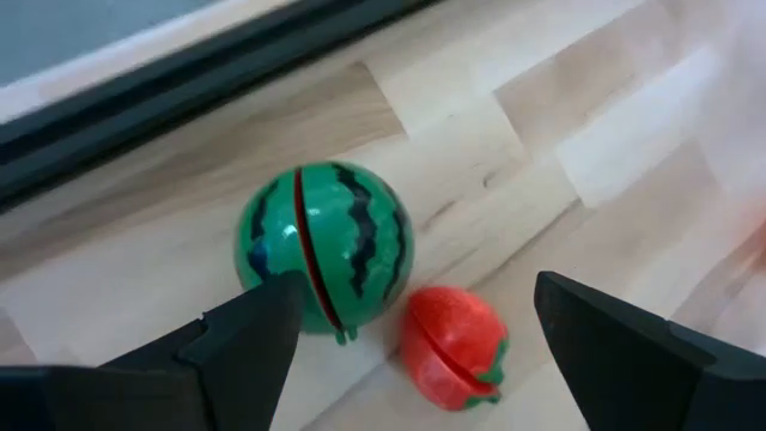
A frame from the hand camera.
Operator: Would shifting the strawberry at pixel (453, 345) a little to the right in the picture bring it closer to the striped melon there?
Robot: no
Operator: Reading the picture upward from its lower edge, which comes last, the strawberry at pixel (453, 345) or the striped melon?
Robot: the striped melon
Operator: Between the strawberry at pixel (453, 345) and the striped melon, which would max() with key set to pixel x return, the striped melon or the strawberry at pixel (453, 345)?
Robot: the strawberry
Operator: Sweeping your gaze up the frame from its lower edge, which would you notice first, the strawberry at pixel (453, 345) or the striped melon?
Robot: the strawberry
